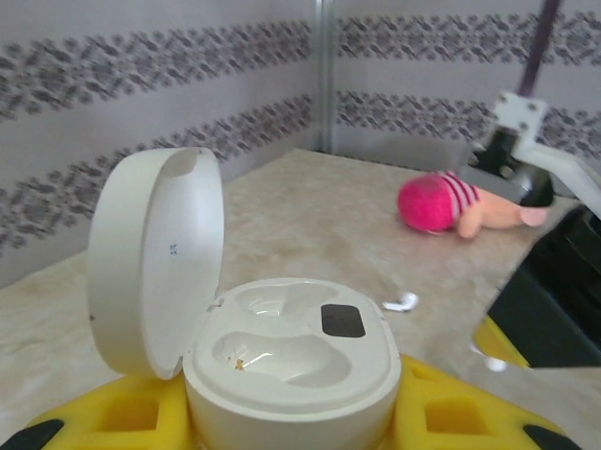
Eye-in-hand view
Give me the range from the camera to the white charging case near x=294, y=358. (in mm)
74 mm
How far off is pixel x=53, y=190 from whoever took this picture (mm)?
459 mm
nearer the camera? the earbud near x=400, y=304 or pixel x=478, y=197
The earbud near x=400, y=304
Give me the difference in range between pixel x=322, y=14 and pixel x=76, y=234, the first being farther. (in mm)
282 mm
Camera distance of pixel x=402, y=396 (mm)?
70 mm
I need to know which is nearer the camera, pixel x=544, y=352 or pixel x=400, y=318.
Pixel x=544, y=352
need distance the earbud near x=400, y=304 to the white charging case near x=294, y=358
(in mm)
333 mm
